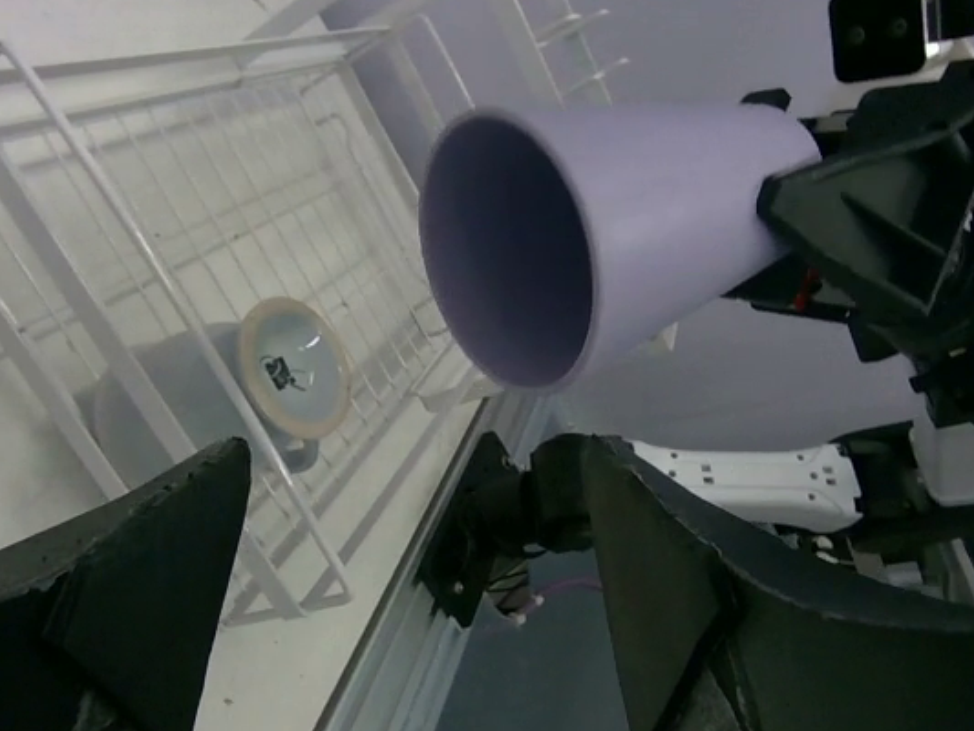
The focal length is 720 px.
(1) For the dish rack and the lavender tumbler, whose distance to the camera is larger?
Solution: dish rack
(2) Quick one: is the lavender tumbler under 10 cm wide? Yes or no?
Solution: Yes.
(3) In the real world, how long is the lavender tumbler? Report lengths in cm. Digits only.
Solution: 12.0
